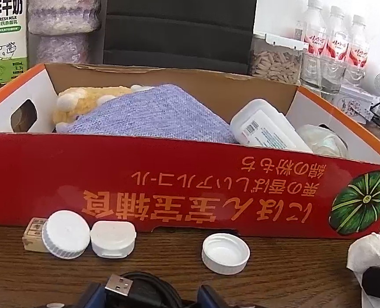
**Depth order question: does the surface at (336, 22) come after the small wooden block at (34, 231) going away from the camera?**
Yep

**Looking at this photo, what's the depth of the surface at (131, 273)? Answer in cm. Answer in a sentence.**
The surface at (131, 273) appears at a camera distance of 16.3 cm.

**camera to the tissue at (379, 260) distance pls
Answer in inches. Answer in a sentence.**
Measured from the camera, the tissue at (379, 260) is 7.0 in away.

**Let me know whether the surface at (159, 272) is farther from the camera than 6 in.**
Yep

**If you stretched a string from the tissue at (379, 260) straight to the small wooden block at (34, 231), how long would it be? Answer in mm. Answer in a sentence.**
The 3D distance between the tissue at (379, 260) and the small wooden block at (34, 231) comes to 220 mm.

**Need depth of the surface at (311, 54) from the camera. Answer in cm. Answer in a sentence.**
The surface at (311, 54) has a depth from the camera of 58.5 cm.

